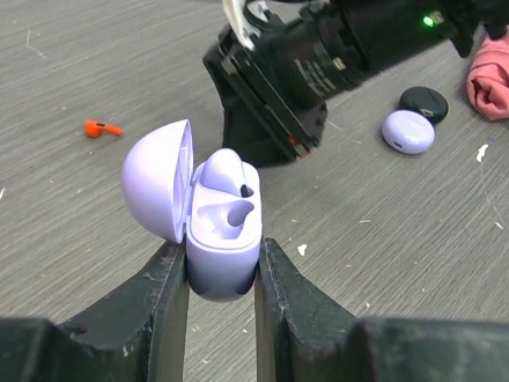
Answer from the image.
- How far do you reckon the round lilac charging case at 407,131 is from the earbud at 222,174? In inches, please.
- Approx. 13.6 in.
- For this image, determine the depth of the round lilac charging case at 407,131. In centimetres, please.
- Approx. 42.8 cm.
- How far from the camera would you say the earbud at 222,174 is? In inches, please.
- Approx. 5.4 in.
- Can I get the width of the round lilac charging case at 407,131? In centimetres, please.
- Approx. 4.8 cm.
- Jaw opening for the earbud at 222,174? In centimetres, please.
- Approx. 1.3 cm.
